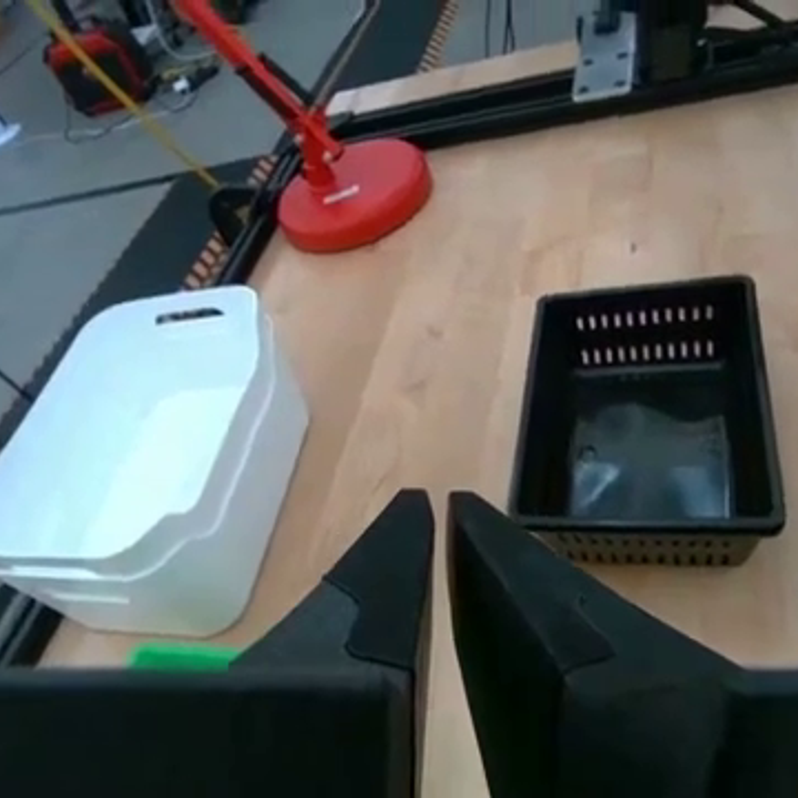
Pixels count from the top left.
Grasp planning: width of the black basket at (648, 351), in cm? Number only.

11.2

how far is it the white basket at (67, 524) to the black basket at (648, 351)
[cm] Number only.

36.9

